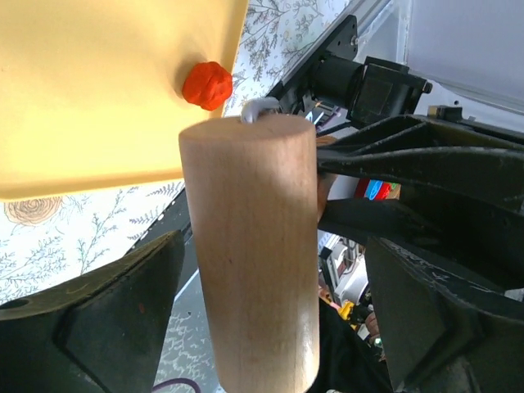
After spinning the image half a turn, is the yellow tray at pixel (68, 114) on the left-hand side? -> No.
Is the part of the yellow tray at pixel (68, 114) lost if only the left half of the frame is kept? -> No.
